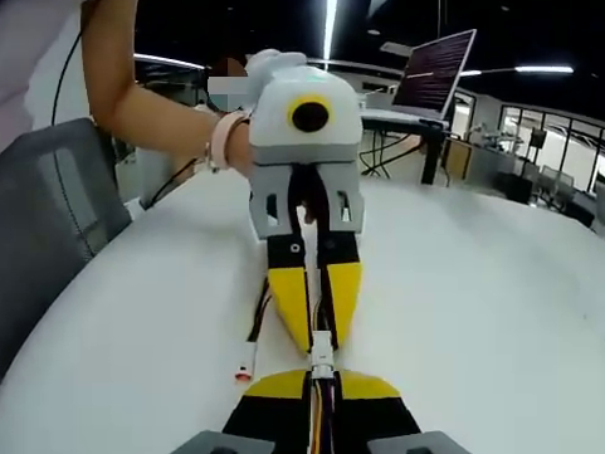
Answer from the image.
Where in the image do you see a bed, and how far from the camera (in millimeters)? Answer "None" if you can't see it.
None

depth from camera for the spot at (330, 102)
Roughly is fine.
About 152 mm.

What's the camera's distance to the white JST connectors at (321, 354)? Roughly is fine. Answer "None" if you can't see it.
About 129 mm.

